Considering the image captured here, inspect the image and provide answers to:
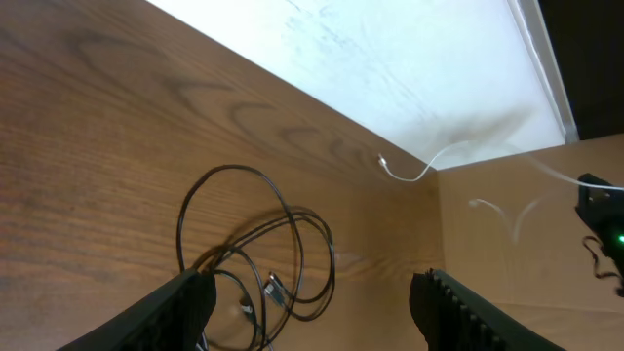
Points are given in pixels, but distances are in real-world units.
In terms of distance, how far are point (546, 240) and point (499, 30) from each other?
2.065ft

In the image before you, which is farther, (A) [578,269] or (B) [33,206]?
(A) [578,269]

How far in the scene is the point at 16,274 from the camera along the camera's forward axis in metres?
0.279

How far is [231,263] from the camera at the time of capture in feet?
1.443

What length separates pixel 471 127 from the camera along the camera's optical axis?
75.6cm

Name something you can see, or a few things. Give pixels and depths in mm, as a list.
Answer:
- white wall (391,58): 522 mm
- brown board (527,234): 856 mm

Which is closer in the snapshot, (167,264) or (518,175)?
(167,264)

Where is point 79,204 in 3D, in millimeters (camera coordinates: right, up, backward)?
(-242, -29, -323)

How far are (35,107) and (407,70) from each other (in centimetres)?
51.3

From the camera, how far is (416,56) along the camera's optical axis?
0.513 meters

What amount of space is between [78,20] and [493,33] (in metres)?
0.540

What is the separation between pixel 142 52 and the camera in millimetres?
399

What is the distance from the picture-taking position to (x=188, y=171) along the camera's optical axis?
1.368 feet

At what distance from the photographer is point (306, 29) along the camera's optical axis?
1.518 feet

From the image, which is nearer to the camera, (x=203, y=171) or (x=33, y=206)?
(x=33, y=206)

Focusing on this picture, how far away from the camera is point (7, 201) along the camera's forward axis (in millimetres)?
283

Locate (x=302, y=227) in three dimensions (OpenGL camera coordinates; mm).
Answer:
(-20, -91, -555)

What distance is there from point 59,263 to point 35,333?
0.061 meters
